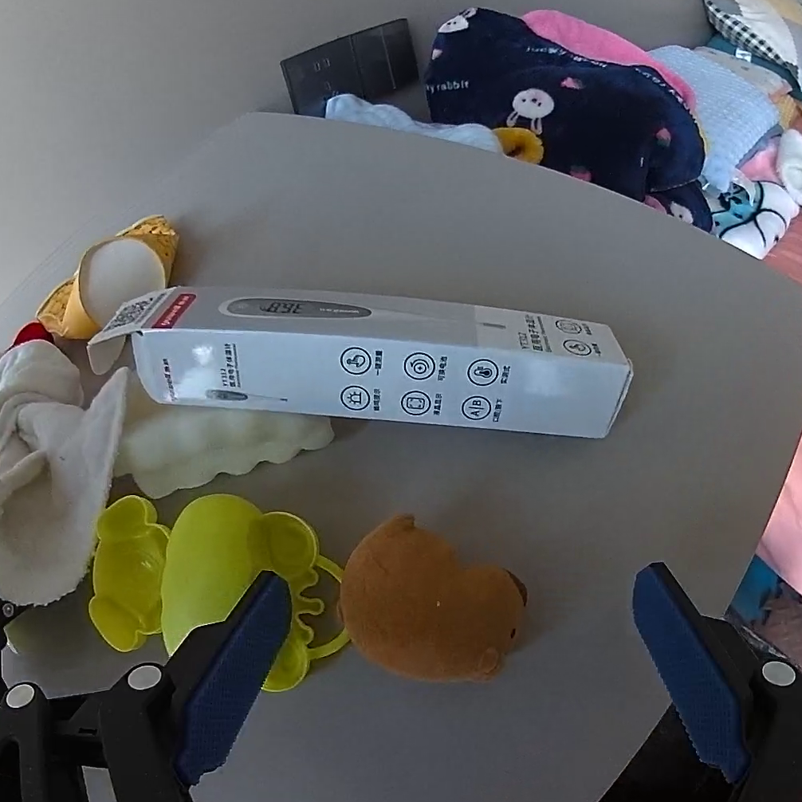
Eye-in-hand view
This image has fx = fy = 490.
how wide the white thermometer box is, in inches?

~1.4 inches

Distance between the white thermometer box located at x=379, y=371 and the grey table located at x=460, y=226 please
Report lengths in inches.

~4.9 inches

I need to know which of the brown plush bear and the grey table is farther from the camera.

the grey table

